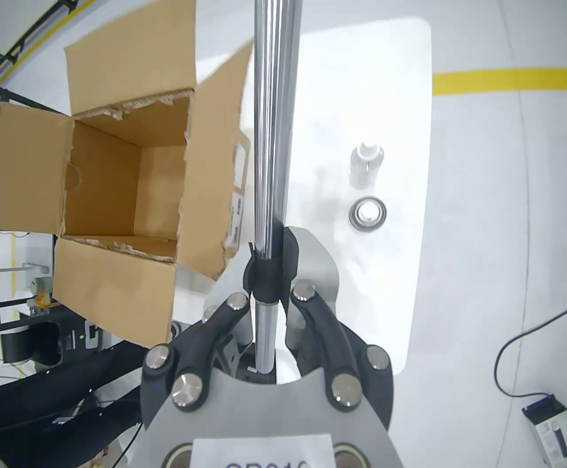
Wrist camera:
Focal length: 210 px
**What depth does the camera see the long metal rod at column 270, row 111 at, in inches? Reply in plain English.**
The camera is separated from the long metal rod at column 270, row 111 by 3.3 inches.

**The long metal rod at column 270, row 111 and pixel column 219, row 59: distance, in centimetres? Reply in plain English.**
Measured in 3D, the distance from the long metal rod at column 270, row 111 to pixel column 219, row 59 is 50.9 centimetres.

